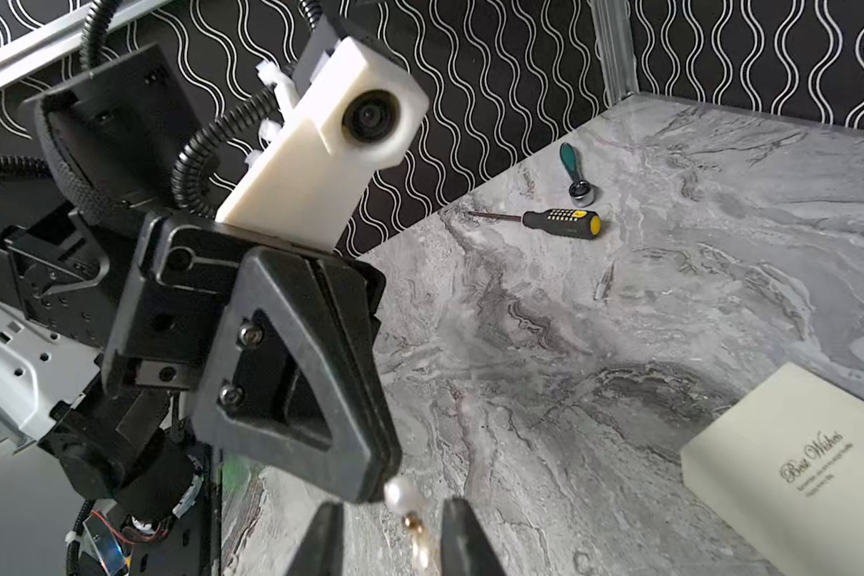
Q1. how much further does the gripper need to advance to be level with the pearl seen at (400, 491)
A1. 2.2 cm

Q2. Follow the gripper's pointing line: does it get within 3 cm of the pearl seen at (400, 491)?
A2. yes

